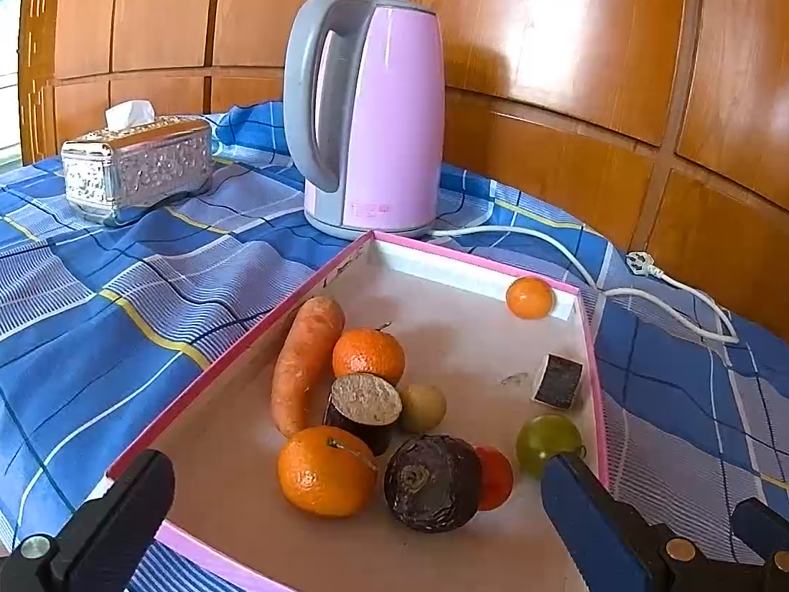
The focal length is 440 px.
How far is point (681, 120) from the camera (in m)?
0.389
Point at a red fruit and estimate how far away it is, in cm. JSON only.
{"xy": [497, 478], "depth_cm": 17.1}
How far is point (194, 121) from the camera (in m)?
0.489
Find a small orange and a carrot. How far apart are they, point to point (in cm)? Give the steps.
Small orange: pixel (326, 472), depth ≈ 15.8 cm
Carrot: pixel (306, 355), depth ≈ 22.8 cm
Gap across the image ≈ 4.1 cm
Depth gap = 22.8 - 15.8 = 7.0 cm
Distance = √(gap across the image² + depth gap²) = √(4.1² + 7.0²) = 8.1 cm
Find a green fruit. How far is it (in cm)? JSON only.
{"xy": [545, 436], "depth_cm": 18.6}
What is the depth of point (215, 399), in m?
0.205
